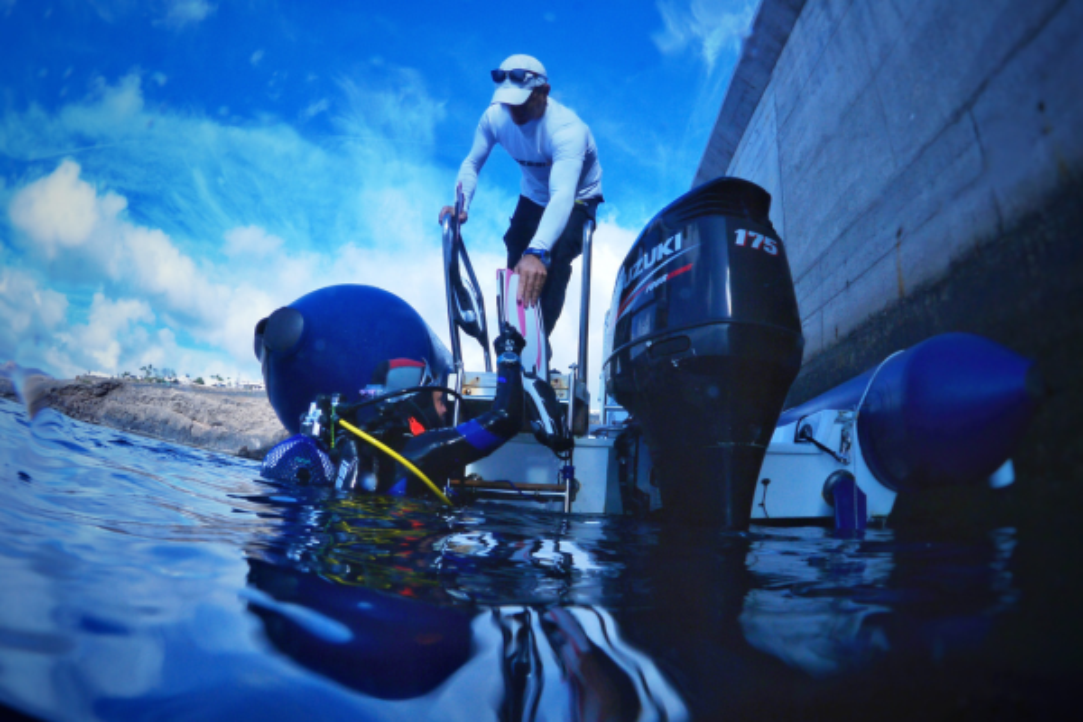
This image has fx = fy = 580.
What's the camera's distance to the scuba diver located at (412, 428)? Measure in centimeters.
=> roughly 225.4 cm
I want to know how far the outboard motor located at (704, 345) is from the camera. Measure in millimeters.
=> roughly 1558 mm
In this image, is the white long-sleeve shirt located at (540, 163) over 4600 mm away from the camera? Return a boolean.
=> false
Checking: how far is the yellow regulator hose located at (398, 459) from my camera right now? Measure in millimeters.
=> roughly 1889 mm
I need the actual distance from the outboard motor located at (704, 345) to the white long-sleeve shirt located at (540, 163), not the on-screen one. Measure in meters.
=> roughly 1.484 m
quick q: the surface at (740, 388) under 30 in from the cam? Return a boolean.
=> false
